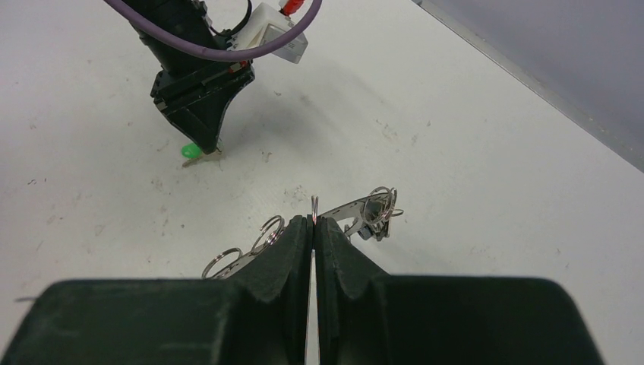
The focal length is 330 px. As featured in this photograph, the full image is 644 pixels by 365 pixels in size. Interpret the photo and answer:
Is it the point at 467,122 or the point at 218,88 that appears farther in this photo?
the point at 467,122

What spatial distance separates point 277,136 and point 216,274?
0.597 ft

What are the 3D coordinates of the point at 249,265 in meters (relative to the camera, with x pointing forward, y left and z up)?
(0.089, 0.019, -0.022)

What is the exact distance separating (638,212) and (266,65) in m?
0.51

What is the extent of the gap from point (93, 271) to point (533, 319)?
0.42 meters

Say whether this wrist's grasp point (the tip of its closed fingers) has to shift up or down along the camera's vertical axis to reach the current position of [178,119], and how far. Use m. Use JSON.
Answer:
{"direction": "up", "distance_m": 0.082}

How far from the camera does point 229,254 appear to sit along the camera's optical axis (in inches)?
14.24

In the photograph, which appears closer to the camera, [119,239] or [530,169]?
[119,239]

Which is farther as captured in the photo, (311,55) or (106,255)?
(311,55)

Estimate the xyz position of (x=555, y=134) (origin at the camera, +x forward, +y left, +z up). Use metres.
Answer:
(0.431, -0.312, 0.063)

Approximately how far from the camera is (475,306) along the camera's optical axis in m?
0.03

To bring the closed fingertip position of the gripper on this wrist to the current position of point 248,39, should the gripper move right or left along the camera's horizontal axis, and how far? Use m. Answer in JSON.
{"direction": "left", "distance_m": 0.062}

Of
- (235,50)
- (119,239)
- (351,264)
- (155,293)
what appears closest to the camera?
(155,293)

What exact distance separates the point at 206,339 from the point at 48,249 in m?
0.44

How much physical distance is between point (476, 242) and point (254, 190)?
262 millimetres

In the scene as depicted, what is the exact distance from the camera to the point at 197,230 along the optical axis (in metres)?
0.37

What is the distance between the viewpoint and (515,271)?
1.173ft

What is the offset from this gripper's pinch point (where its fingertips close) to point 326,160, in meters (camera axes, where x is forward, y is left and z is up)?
(0.261, -0.011, 0.044)

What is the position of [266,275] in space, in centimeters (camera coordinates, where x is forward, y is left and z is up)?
(8.0, 1.3, -2.3)

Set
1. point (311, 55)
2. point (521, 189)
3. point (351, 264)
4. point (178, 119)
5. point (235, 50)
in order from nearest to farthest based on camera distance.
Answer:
1. point (351, 264)
2. point (235, 50)
3. point (178, 119)
4. point (521, 189)
5. point (311, 55)

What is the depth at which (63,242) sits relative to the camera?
365 millimetres

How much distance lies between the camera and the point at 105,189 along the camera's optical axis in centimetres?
39.1

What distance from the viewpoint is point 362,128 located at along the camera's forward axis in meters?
0.43

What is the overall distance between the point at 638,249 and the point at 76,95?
72.6cm

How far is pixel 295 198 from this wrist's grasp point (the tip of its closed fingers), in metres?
0.24

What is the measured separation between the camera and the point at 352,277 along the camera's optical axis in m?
0.08

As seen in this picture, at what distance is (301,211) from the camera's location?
383 millimetres
